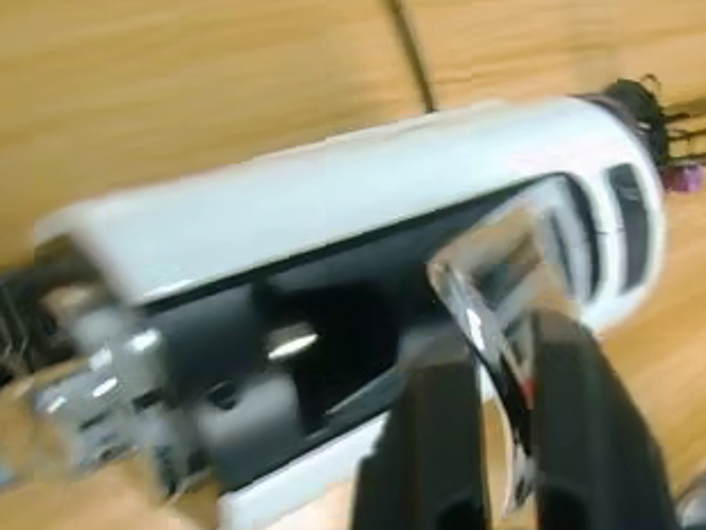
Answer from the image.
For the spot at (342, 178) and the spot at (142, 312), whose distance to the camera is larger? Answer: The spot at (342, 178).
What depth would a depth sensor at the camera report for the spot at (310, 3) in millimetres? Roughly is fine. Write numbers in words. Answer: Four hundred twenty-four millimetres.
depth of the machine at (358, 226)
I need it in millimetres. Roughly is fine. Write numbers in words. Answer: Two hundred one millimetres.
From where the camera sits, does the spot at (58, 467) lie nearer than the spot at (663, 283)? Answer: Yes.
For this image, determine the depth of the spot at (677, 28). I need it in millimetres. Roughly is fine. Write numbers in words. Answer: Six hundred twelve millimetres.
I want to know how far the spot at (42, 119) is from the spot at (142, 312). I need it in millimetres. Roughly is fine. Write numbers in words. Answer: Two hundred sixteen millimetres.
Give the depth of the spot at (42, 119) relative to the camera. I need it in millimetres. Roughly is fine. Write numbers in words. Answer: Three hundred fifty-four millimetres.
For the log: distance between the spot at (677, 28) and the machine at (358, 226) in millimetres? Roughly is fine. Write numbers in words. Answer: Five hundred forty-four millimetres.
